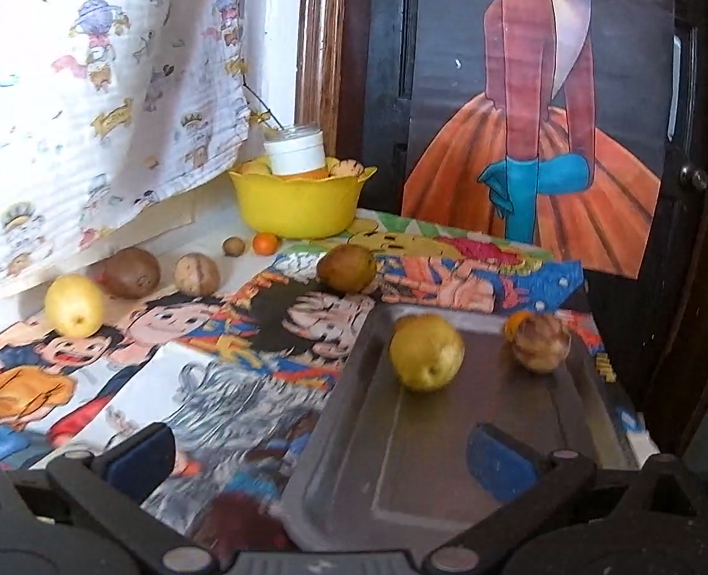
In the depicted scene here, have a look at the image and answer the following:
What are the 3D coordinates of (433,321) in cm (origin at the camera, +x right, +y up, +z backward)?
(5.7, -2.4, -32.4)

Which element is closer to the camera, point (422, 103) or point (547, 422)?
point (547, 422)

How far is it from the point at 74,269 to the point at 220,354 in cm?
19.1

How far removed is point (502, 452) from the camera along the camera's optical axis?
11.5 cm

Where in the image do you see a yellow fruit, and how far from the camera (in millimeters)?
[73, 305], 326 millimeters

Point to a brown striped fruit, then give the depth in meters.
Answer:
[539, 343], 0.343 meters

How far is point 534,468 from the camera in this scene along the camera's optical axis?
101mm

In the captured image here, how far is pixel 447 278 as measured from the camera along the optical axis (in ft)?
1.68

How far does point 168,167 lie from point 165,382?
309 mm

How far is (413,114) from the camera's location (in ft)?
3.06

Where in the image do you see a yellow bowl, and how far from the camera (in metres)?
(298, 203), 0.598 metres

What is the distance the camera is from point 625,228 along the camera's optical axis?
927 mm

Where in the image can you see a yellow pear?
(426, 351)

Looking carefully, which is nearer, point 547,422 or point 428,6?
point 547,422

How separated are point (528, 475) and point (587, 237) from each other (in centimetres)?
99.8

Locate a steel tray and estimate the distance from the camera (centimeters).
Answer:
(415, 480), 24.4 centimeters

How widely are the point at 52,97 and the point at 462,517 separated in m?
0.40

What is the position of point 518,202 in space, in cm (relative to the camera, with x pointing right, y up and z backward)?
(36.4, 19.0, -95.8)

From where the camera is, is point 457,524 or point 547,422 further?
point 547,422

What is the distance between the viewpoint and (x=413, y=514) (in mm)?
220

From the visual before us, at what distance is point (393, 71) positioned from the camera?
90.5 centimetres

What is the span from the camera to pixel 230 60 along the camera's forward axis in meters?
0.56

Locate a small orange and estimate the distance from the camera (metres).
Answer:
(515, 323), 0.393 metres
